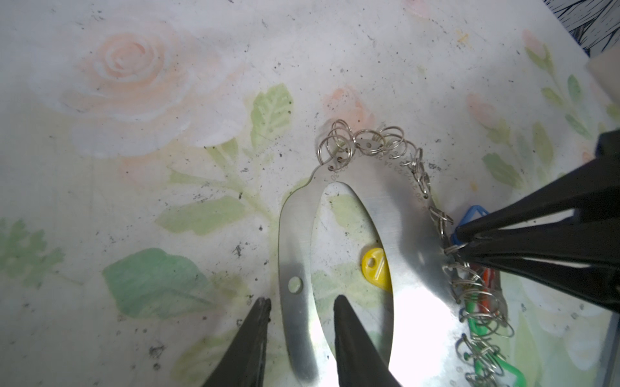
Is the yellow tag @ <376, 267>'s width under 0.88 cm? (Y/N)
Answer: N
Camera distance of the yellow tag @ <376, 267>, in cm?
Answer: 14.4
